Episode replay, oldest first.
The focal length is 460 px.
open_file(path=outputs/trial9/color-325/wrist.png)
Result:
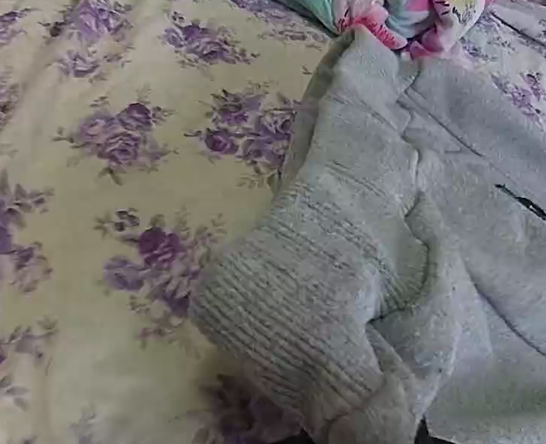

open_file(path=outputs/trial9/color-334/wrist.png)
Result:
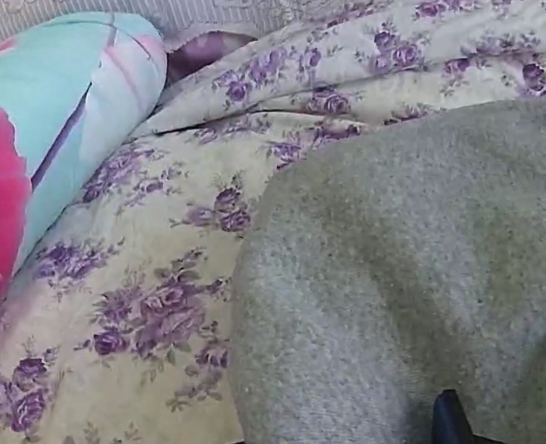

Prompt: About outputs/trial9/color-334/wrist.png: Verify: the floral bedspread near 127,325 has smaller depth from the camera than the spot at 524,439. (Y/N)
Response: N.

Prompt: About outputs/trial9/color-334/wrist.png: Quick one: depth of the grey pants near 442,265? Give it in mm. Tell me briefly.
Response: Depth: 121 millimeters.

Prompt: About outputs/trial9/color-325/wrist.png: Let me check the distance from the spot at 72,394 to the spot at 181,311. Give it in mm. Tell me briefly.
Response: About 52 millimeters apart.

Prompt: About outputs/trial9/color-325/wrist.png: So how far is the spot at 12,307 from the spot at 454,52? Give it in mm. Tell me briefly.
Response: Close to 437 millimeters.

